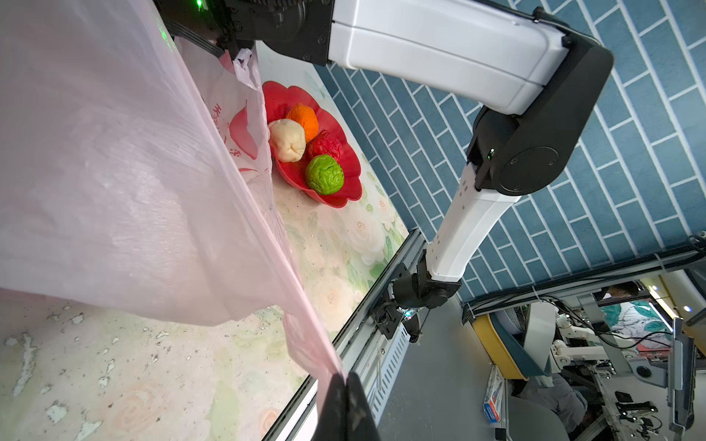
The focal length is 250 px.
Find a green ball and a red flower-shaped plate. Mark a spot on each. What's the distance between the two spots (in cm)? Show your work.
Green ball: pixel (324, 172), depth ≈ 45.3 cm
Red flower-shaped plate: pixel (283, 98), depth ≈ 47.8 cm
Gap in the image plane ≈ 16.3 cm
Depth gap = 47.8 - 45.3 = 2.5 cm
Straight-line distance = √(gap in the image plane² + depth gap²) = √(16.3² + 2.5²) = 16.5 cm
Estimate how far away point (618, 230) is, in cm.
56.6
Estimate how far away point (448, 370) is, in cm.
61.7
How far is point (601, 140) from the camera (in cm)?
52.6
